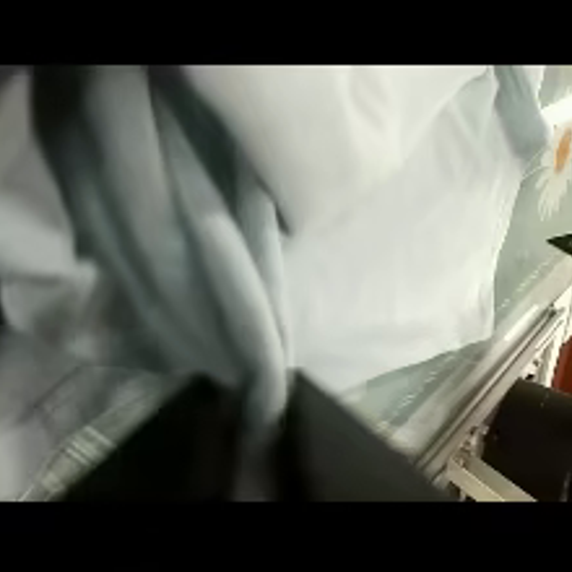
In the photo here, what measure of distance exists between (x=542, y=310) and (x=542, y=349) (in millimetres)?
55

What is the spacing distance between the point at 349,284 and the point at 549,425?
1.096ft

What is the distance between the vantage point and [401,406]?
1.370 ft

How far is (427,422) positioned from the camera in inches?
18.39

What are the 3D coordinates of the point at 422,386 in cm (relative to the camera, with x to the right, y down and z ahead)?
(9.5, 7.0, 43.8)

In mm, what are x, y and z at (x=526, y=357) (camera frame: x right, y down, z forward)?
(238, 71, 628)

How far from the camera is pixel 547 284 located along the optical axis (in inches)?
24.57

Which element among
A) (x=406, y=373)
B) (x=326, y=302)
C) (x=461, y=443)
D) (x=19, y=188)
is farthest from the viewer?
(x=461, y=443)

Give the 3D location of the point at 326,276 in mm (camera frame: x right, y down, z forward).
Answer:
(19, -4, 295)

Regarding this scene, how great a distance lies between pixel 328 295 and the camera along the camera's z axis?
30.0cm

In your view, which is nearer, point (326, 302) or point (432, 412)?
point (326, 302)

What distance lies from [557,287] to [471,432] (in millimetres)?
210

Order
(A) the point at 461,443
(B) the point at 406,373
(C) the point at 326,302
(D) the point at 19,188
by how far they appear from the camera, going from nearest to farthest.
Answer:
(D) the point at 19,188 < (C) the point at 326,302 < (B) the point at 406,373 < (A) the point at 461,443

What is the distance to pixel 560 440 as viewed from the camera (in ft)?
1.767

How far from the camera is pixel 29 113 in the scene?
0.154 meters

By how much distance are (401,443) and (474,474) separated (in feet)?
0.326

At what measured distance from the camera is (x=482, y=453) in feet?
1.881

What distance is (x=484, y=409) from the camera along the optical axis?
558mm

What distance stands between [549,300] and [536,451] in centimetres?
17.2

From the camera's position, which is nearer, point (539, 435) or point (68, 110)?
point (68, 110)

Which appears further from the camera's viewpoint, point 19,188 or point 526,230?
point 526,230

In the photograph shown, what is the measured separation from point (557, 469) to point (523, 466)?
28 millimetres

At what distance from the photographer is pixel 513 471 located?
0.553 meters
